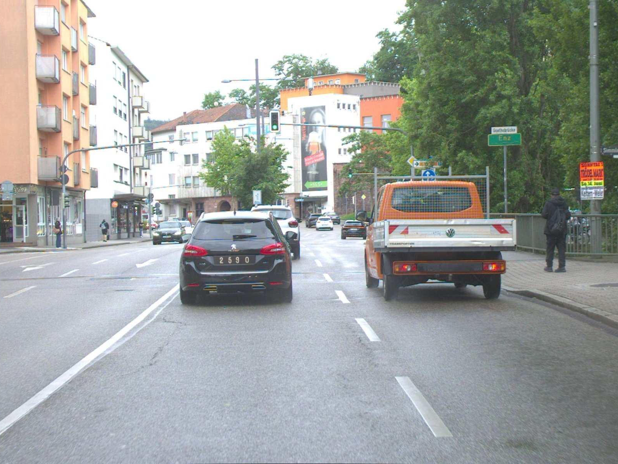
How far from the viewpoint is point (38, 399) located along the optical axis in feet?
34.7

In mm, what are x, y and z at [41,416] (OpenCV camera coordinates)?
(-1957, 1337, 9639)

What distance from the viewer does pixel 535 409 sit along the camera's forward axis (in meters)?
10.0

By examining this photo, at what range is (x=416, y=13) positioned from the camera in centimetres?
6277

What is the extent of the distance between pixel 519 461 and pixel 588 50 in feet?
88.0

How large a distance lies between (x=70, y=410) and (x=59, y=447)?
1.56 metres

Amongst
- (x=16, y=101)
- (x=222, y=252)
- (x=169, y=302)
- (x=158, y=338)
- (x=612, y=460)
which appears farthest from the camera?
(x=16, y=101)

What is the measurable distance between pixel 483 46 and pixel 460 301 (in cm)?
4321

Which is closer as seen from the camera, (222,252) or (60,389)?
(60,389)

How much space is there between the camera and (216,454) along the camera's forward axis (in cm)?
827

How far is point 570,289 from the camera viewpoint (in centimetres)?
2090

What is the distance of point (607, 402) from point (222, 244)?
10.0 m

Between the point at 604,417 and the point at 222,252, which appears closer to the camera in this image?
the point at 604,417

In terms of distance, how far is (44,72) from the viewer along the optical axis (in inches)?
2939

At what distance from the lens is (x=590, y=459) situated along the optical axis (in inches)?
315

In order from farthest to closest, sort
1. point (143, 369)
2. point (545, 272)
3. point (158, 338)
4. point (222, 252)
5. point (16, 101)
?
point (16, 101)
point (545, 272)
point (222, 252)
point (158, 338)
point (143, 369)

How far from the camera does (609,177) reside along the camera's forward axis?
30.5 meters

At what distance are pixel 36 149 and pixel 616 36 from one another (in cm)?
4706

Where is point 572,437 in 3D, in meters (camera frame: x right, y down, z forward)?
(1.74, 1.34, 8.77)

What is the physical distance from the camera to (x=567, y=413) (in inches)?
383

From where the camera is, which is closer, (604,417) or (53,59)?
(604,417)

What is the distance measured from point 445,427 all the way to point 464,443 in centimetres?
59

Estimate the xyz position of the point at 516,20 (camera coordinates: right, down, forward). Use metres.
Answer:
(9.80, -9.92, 62.64)
